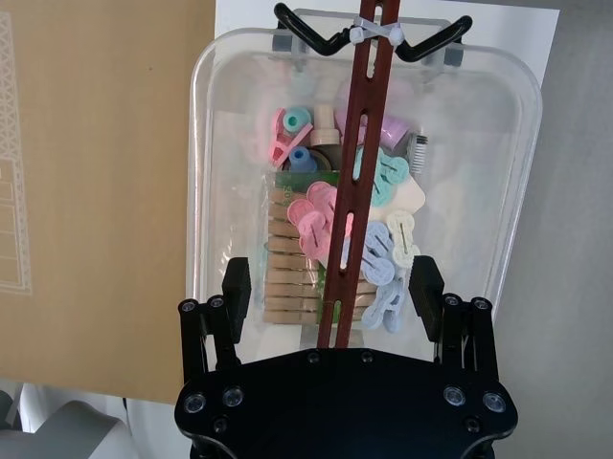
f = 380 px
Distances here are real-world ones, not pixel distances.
<question>The spot at (101, 269) from the spot at (492, 271), distance?</question>
<answer>About 0.446 m</answer>
<question>The spot at (54, 352) from the spot at (560, 168), distance?</question>
<answer>About 1.160 m</answer>
<question>The spot at (550, 32) from the spot at (364, 325), distance?</question>
<answer>About 0.315 m</answer>
<question>am i right that the spot at (550, 32) is further from camera than the spot at (54, 352)</question>
<answer>No</answer>
<question>please estimate depth for the spot at (560, 168)</question>
<answer>About 0.977 m</answer>
<question>Compared with the spot at (364, 325), is the spot at (101, 269) closer to the camera?</question>
<answer>No</answer>
